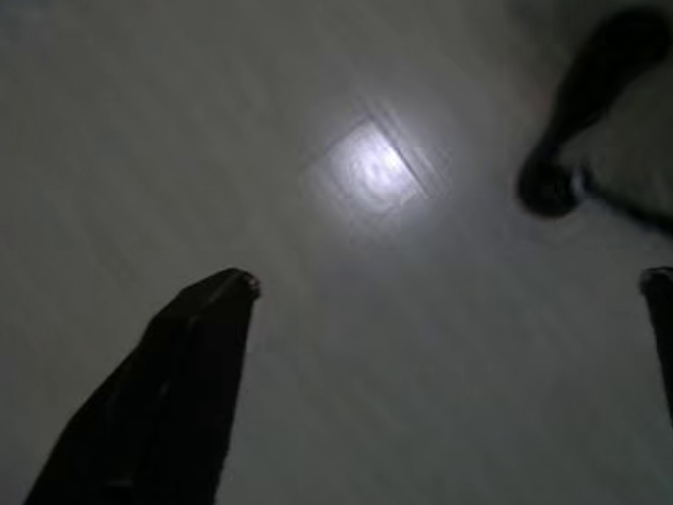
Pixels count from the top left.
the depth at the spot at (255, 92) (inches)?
23.2 inches
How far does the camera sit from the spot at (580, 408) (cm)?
59.9 centimetres
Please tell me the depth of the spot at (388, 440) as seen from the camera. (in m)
0.648 metres
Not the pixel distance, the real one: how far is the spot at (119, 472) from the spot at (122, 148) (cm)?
59.7 centimetres
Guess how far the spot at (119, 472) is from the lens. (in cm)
7.1 centimetres
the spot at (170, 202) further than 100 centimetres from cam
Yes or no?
No
